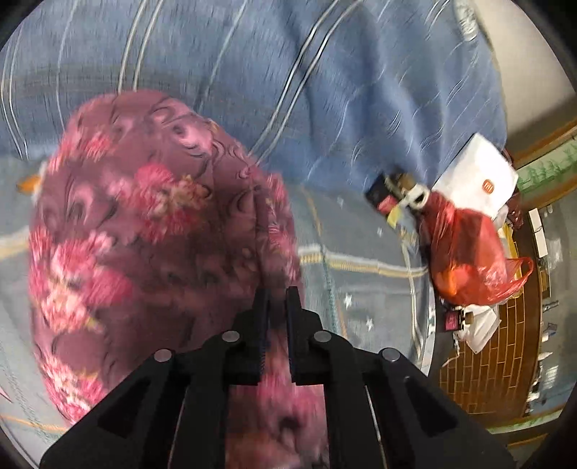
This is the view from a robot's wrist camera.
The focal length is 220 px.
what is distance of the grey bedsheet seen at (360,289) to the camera Around 257 mm.
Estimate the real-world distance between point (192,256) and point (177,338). Around 53 mm.
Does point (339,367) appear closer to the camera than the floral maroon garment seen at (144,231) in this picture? Yes.
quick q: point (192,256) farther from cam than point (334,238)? No.
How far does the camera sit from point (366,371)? Around 61 mm.
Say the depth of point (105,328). Around 88 mm.
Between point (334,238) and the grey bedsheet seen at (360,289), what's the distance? Around 71 mm.
